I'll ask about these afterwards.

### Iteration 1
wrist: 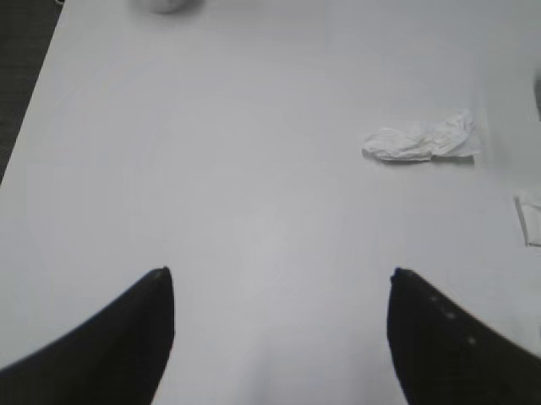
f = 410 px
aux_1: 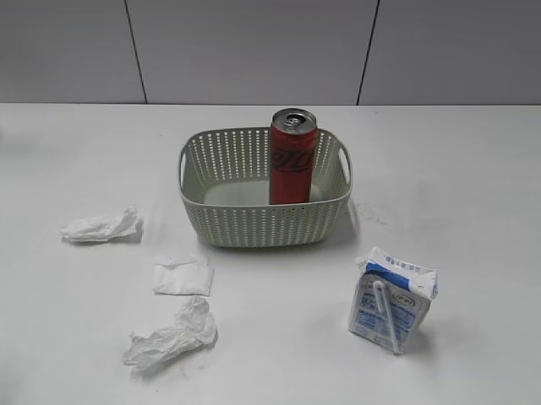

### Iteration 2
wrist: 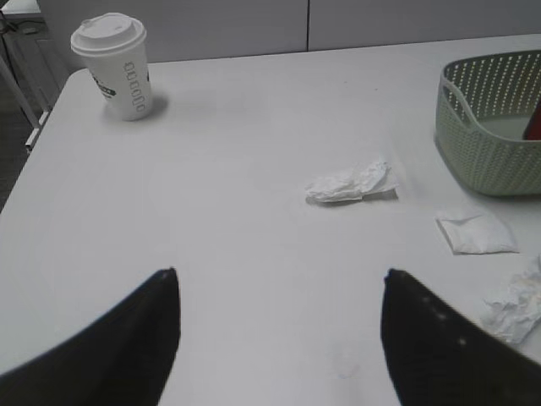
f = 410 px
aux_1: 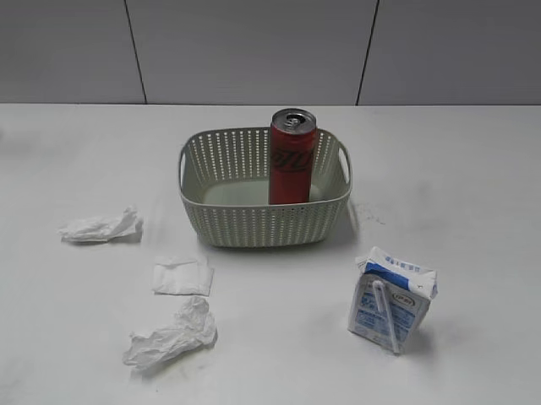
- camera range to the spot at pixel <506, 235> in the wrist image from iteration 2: 16.7 inches
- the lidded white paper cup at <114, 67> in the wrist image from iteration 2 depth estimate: 20.1 inches
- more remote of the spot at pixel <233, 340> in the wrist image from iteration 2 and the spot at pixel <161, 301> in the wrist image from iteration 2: The spot at pixel <233, 340> in the wrist image from iteration 2
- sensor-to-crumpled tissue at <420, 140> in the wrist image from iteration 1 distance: 14.9 inches
